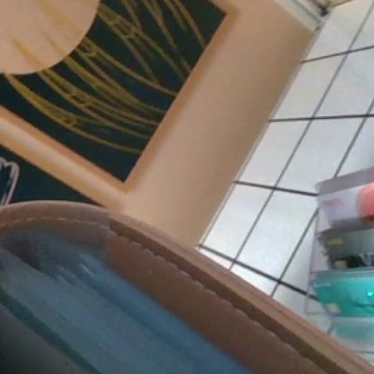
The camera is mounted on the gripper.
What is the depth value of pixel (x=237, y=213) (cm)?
71.5 centimeters

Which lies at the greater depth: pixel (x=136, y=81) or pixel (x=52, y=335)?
pixel (x=136, y=81)

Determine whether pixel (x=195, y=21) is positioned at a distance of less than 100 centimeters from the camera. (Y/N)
Y

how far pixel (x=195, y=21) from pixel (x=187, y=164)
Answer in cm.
21.6 centimeters

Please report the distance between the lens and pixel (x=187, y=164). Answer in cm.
82.5 centimeters

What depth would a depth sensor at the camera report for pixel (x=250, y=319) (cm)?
7.9 centimeters

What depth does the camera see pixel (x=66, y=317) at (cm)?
8.1 centimeters

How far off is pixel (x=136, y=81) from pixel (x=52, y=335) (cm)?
74.0 centimeters

